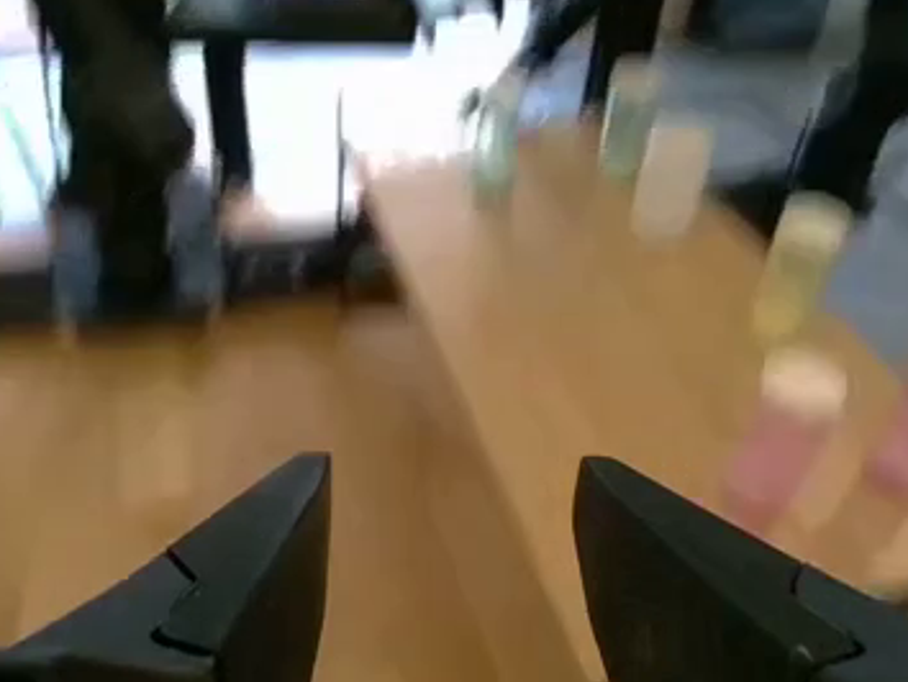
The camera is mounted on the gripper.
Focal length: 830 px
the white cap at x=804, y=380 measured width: 28 mm.
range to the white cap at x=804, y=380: 278 mm.
